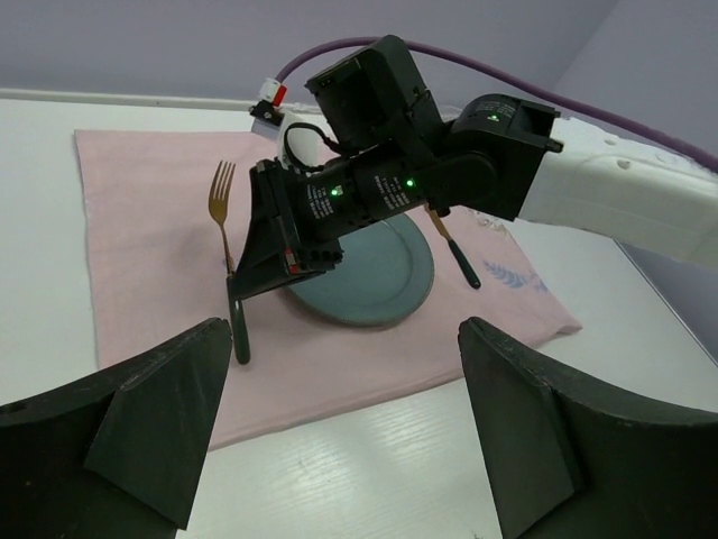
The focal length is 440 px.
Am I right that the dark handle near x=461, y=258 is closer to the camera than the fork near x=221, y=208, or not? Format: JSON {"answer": false}
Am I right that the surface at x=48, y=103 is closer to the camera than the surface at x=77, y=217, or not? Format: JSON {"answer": false}
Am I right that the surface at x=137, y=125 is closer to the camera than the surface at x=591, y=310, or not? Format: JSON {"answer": true}
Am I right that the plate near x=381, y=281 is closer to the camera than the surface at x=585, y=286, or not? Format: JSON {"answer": true}
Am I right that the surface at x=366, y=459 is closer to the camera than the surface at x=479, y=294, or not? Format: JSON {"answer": true}
